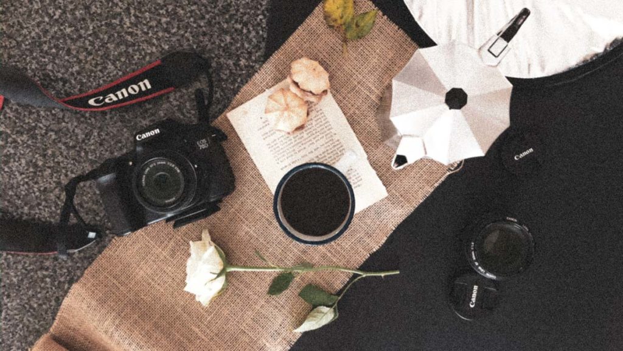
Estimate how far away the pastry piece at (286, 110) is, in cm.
54.1
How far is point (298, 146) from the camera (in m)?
0.571
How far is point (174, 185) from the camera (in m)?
0.528
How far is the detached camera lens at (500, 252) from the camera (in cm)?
56.2
